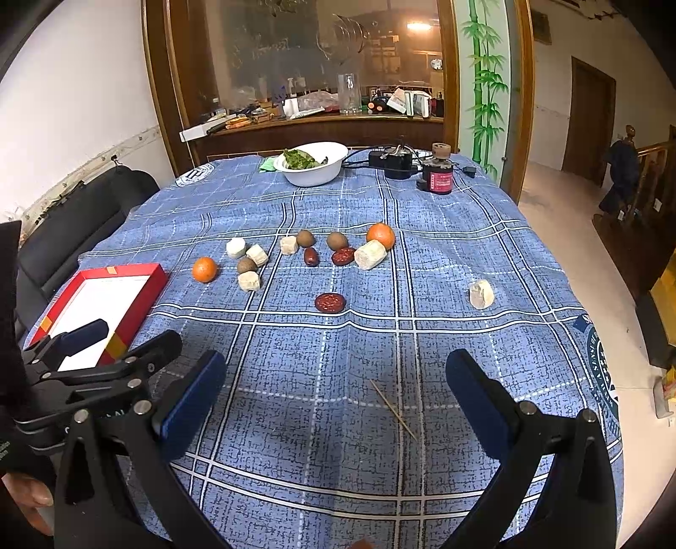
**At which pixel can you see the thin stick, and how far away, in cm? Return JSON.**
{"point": [393, 410], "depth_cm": 15.8}

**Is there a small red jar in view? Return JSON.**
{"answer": true}

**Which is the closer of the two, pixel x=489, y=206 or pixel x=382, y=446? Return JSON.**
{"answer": "pixel x=382, y=446"}

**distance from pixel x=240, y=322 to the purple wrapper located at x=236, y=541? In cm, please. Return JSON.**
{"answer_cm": null}

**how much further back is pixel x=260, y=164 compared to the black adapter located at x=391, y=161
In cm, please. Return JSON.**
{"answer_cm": 16.8}

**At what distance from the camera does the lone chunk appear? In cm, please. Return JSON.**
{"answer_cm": 20.3}

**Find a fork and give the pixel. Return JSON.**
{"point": null}

